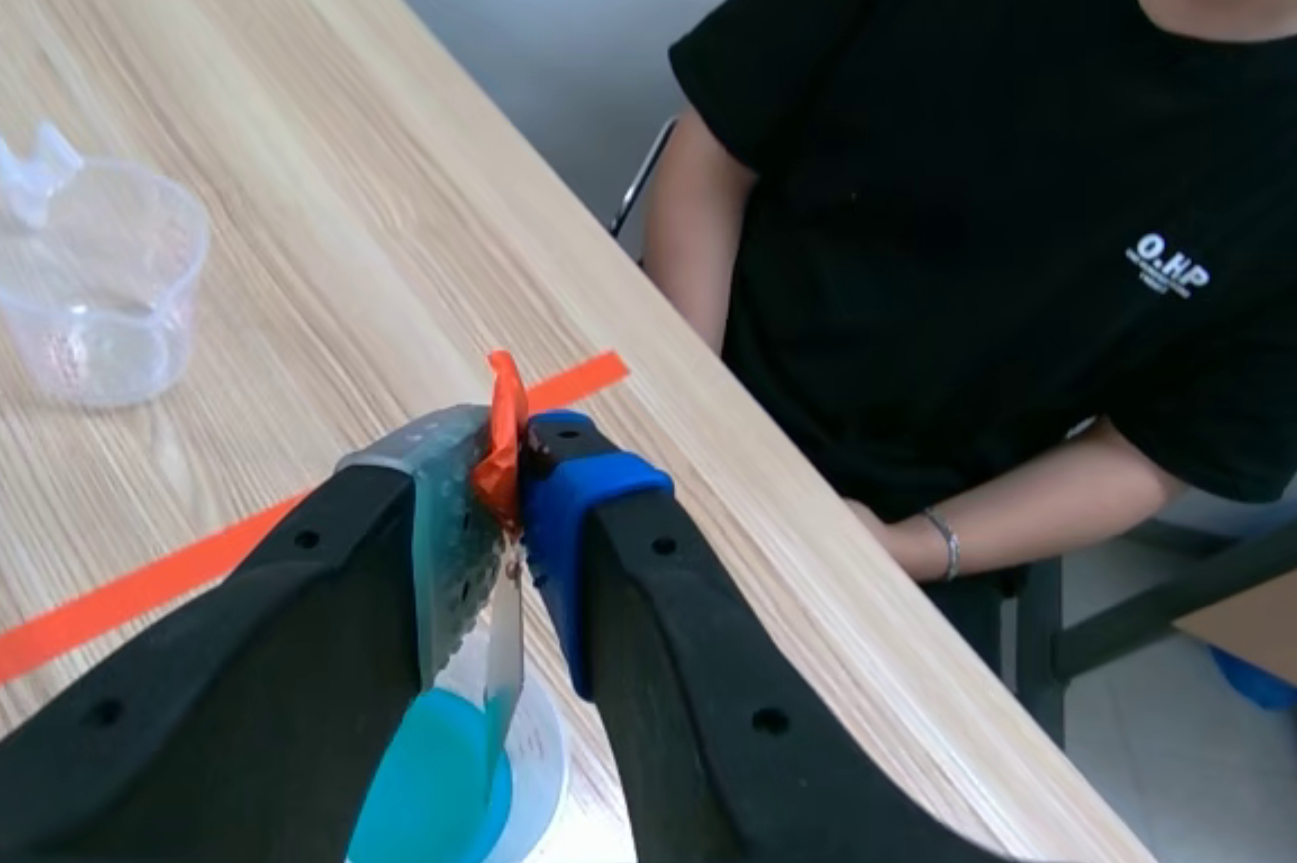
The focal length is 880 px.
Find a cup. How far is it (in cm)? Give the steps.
Location: (84, 248)
Edges: (45, 392), (114, 161)
Apparent size = √((114 − 45)² + (392 − 161)²) = 241 px
Real size ≈ 11.2 cm
Depth = focal length × real size / apparent size = 880 × 11.2 / 241 = 40.9 cm
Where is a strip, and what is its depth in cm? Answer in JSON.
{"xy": [21, 650], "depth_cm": 35.6}
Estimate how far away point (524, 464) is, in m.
0.12
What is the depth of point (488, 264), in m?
0.55
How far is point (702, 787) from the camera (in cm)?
6.3
